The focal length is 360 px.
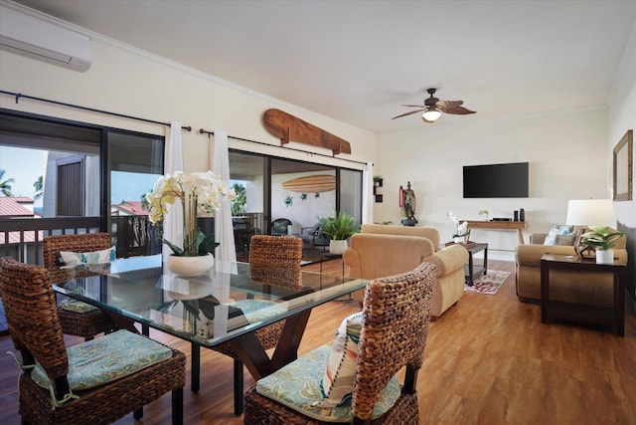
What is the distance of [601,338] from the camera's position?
2791 mm

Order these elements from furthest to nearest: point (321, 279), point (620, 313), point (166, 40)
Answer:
1. point (166, 40)
2. point (620, 313)
3. point (321, 279)

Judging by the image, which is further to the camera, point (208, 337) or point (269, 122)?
point (269, 122)

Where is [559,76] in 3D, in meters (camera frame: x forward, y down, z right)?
(4.48, -1.71, 3.04)

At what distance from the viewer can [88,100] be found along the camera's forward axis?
131 inches

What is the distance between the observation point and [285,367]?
4.37 feet

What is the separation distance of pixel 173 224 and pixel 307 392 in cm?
312

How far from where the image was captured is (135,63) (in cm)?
368

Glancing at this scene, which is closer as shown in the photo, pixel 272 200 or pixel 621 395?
pixel 621 395

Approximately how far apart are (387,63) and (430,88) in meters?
1.10

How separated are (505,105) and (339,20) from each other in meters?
3.84

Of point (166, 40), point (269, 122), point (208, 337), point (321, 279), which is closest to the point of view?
point (208, 337)

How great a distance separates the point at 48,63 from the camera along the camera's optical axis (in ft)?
10.0

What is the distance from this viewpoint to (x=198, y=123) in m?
4.31

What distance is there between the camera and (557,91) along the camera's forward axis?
5062 mm

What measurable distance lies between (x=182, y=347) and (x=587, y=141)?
6.77 meters

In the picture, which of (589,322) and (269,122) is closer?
(589,322)

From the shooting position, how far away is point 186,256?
6.46ft

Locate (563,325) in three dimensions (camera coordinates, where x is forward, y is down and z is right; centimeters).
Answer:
(310, 99, 214)

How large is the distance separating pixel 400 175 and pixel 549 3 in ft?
16.5

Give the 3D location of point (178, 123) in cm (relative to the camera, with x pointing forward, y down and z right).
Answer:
(395, -98, -155)

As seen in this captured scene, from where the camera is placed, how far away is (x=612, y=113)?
16.7 ft

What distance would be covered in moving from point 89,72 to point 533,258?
4.67m
